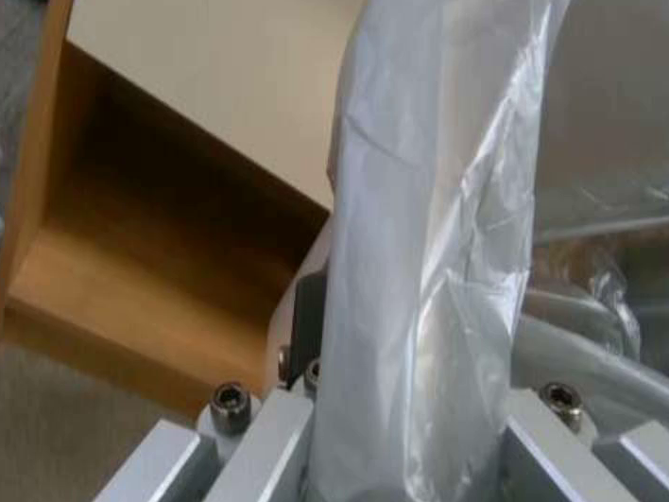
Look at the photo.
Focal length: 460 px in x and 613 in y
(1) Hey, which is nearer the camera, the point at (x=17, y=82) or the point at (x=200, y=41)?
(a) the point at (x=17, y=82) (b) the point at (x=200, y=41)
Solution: b
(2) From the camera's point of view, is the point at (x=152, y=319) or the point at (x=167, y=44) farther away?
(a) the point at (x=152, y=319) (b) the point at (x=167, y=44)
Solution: a
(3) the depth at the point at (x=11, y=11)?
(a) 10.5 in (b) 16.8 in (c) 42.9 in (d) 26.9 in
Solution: d
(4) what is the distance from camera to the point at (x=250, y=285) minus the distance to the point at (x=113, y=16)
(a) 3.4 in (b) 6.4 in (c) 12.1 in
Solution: c
